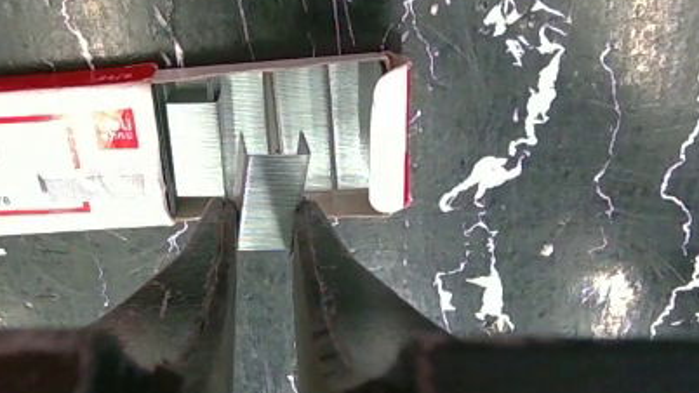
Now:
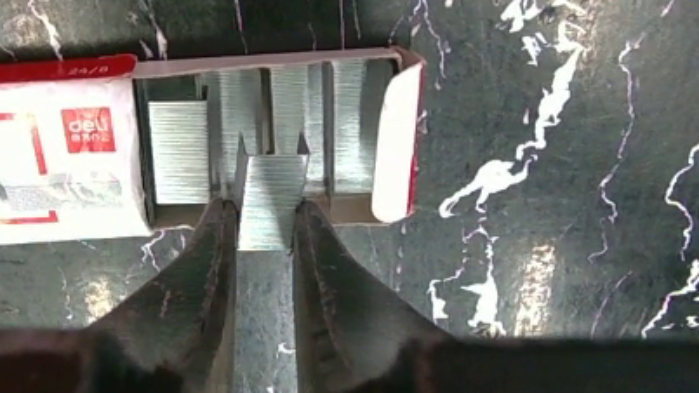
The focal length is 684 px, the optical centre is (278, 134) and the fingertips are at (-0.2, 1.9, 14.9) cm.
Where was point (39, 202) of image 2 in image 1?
[74, 194]
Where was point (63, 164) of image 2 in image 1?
[94, 160]
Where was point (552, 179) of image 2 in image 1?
[546, 175]
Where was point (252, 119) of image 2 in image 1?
[260, 118]
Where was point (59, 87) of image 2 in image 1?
[90, 92]
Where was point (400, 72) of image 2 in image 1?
[387, 73]
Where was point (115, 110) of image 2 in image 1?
[137, 111]
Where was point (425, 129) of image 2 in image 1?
[420, 127]
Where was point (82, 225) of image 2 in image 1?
[112, 215]
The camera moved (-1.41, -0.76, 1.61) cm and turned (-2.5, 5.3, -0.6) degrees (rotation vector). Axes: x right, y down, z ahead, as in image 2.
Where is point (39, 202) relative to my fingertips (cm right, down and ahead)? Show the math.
Match in image 1: (74, 194)
Lens distortion: small
Corrected for the turn = (74, 194) rotated by (2.5, -5.3, 0.6) degrees = (3, 163)
Parallax in y = 163 − 202 = -39 px
Pixels from centre = 163 − 134 = 29 px
Depth = (focal length × move down − pixels from centre × move ahead) / parallax = (684 × (-0.76) − 29 × 1.61) / (-39) = (-519.84 − 46.69) / (-39) = -566.53 / (-39) = 14.5 cm
Right of the camera = (x − centre x) × depth / focal length = (39 − 278) × 14.5 / 684 = -5.1 cm
Down from the camera = (y − centre y) × depth / focal length = (202 − 134) × 14.5 / 684 = 1.4 cm
Offset = (right, down, depth) − fingertips = (-5.1, 1.4, 14.5) − (-0.2, 1.9, 14.9) = (-4.9, -0.5, -0.4) cm
Between the fingers? maybe
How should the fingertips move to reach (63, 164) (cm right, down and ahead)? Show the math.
Match in image 1: (94, 160)
Lens distortion: small
Corrected for the turn = (94, 160) rotated by (2.5, -5.3, 0.6) degrees = (24, 128)
Parallax in x = 24 − 63 = -39 px
Pixels from centre = 24 − 278 = -254 px
Depth = (focal length × move right − pixels from centre × move ahead) / parallax = (684 × (-1.41) − (-254) × 1.61) / (-39) = (-964.44 − (-408.94)) / (-39) = -555.5 / (-39) = 14.2 cm
Right of the camera = (x − centre x) × depth / focal length = (63 − 278) × 14.2 / 684 = -4.5 cm
Down from the camera = (y − centre y) × depth / focal length = (164 − 134) × 14.2 / 684 = 0.6 cm
Offset = (right, down, depth) − fingertips = (-4.5, 0.6, 14.2) − (-0.2, 1.9, 14.9) = (-4.3, -1.3, -0.7) cm
Between the fingers? maybe
